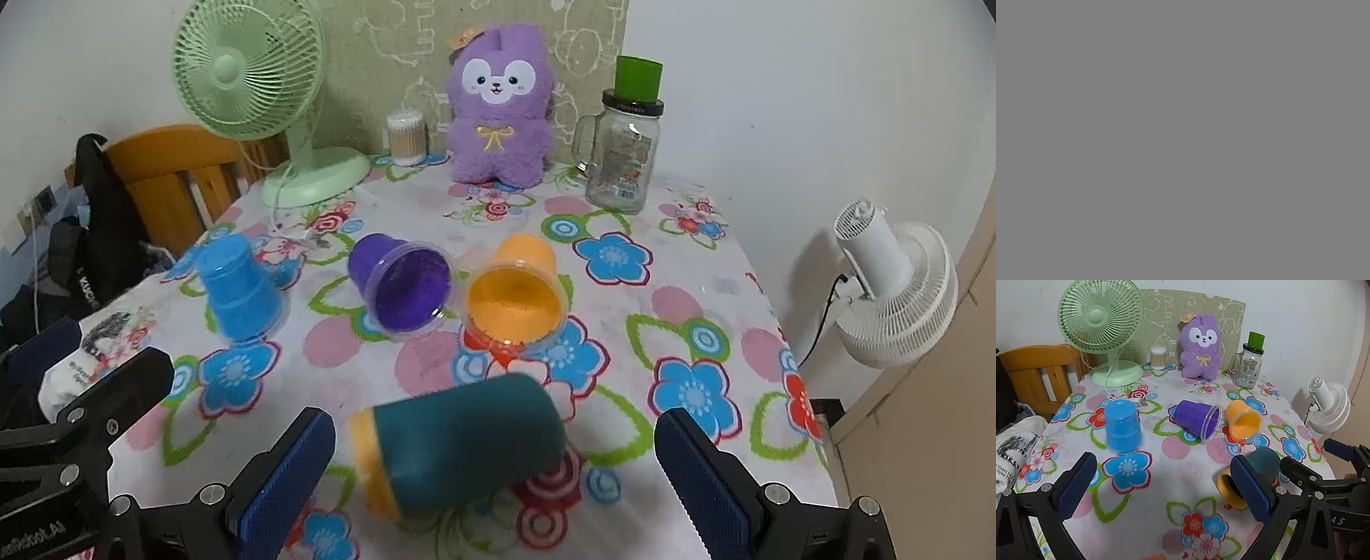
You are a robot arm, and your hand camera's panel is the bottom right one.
the blue cup located at (1122, 426) span across - 5.9 cm
the blue cup located at (1122, 426) real-world length - 9.3 cm
